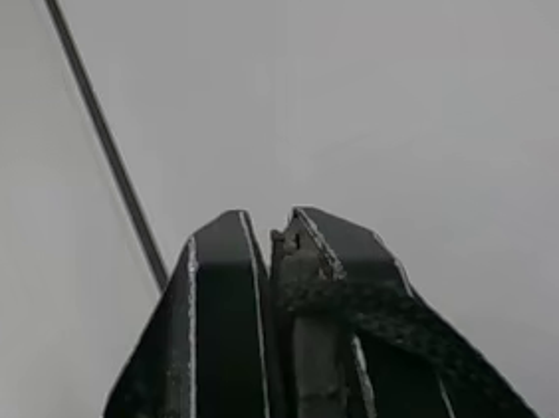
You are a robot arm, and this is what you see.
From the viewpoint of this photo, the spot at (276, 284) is 8 centimetres away.
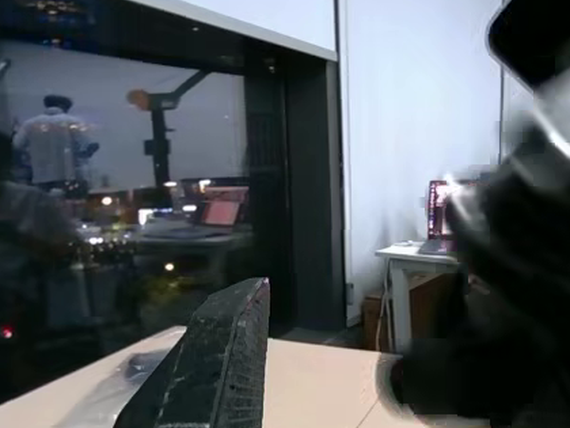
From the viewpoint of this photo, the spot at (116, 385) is 67 centimetres away.
